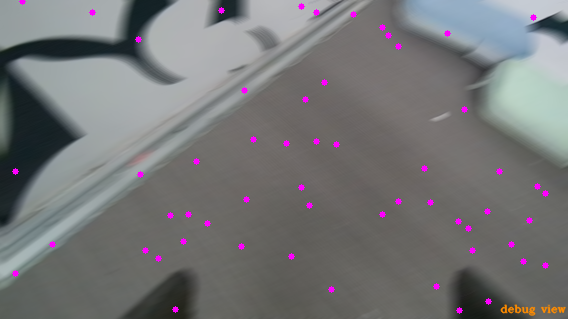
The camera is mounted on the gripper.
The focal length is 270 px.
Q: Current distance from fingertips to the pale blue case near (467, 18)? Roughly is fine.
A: 38 cm
